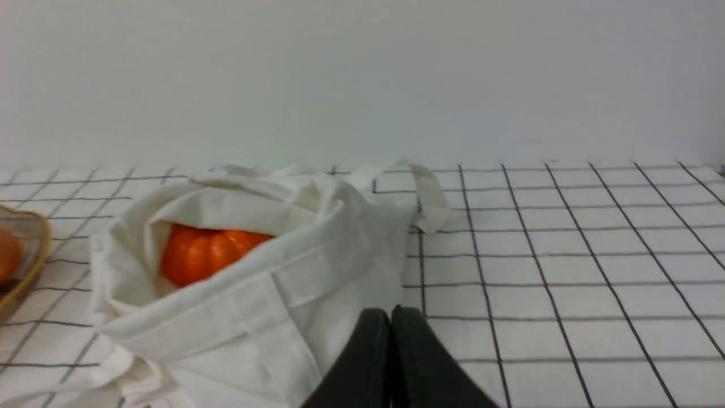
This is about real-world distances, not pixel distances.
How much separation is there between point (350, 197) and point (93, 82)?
1.351 ft

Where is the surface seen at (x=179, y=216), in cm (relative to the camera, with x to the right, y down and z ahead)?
(-14.2, 0.2, 37.6)

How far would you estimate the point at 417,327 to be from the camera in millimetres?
103

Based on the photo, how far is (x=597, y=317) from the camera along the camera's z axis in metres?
0.367

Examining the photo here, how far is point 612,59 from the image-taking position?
50.6 cm

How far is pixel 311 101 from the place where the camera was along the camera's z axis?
56.3 cm

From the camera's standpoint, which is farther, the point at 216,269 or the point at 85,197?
the point at 85,197

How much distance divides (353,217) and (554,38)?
31.0cm

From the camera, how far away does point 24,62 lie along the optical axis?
56.5cm

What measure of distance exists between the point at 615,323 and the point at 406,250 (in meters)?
0.176

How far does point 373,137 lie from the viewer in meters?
0.581

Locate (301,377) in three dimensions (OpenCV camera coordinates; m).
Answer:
(-0.040, 0.091, 0.286)

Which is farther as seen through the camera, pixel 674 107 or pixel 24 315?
pixel 674 107

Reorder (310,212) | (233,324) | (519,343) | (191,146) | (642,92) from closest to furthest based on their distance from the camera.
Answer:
(233,324) < (519,343) < (310,212) < (642,92) < (191,146)

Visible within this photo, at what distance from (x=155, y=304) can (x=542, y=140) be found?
437 millimetres

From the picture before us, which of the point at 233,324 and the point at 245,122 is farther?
the point at 245,122

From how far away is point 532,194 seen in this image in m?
0.528

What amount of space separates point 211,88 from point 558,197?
1.267 ft

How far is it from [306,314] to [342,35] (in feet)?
1.077

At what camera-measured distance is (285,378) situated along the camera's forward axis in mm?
283

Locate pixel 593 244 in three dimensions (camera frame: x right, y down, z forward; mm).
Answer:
(189, 27, 443)

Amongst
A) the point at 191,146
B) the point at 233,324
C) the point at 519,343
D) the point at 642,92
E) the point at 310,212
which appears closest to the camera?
the point at 233,324

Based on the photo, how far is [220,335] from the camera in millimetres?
282
